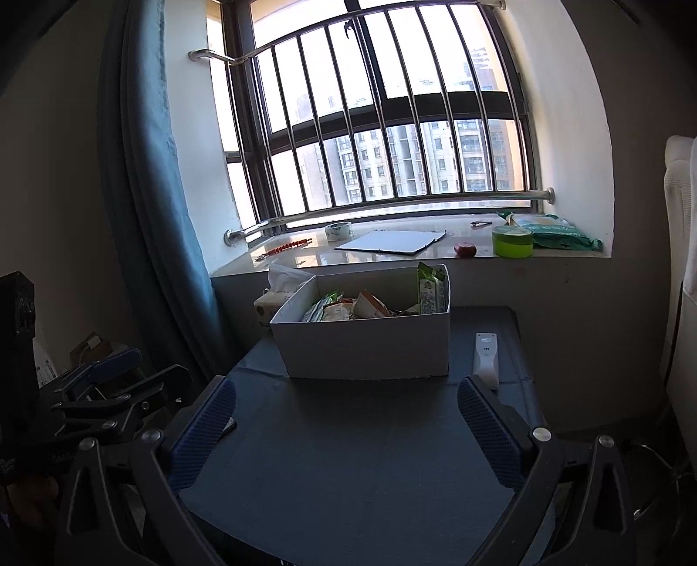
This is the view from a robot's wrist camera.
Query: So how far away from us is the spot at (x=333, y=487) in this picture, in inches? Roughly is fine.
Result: Close to 11 inches.
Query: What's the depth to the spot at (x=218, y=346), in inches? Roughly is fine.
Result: I'd estimate 31 inches.
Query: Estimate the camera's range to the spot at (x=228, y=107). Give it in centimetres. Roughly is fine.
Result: The camera is 89 centimetres from the spot at (x=228, y=107).
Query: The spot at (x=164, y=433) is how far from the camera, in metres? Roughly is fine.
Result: The camera is 0.07 metres from the spot at (x=164, y=433).
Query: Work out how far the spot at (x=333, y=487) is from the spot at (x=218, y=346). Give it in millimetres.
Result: Roughly 659 millimetres.
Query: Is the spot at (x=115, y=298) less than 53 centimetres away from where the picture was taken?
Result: no
